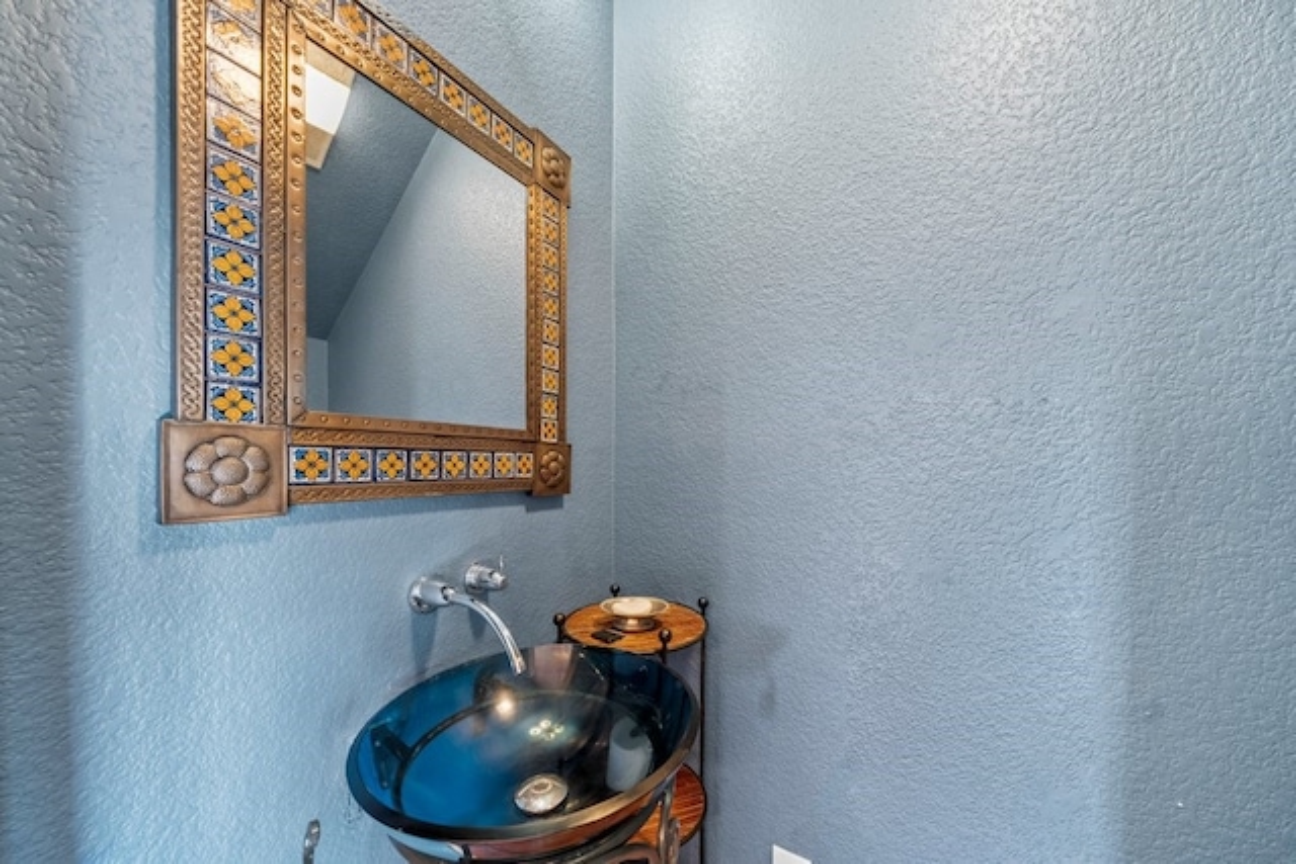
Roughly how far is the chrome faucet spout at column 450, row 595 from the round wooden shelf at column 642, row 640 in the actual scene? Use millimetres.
298 mm or so.
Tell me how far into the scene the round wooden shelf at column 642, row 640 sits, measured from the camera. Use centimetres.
Somewhere near 86.5 cm.
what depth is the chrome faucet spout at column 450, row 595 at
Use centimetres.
The camera is 75.5 cm from the chrome faucet spout at column 450, row 595.
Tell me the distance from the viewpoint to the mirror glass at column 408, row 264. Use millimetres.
Maybe 779 mm.
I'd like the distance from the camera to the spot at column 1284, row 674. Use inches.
Maybe 26.0 in.
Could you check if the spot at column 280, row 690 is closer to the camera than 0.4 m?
no
